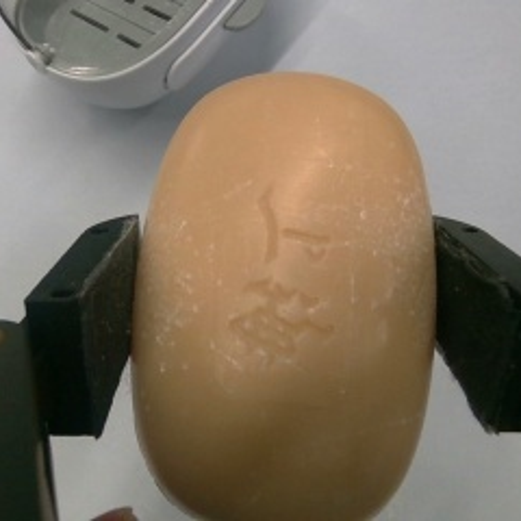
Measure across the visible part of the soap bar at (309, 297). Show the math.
Physical size ≈ 5.7 cm
Opposite edges: (135, 297), (435, 297)
Size in pixels = 435 - 135 = 300 px
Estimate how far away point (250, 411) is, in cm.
7.5
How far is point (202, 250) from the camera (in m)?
0.081
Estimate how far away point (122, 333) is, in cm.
8.9
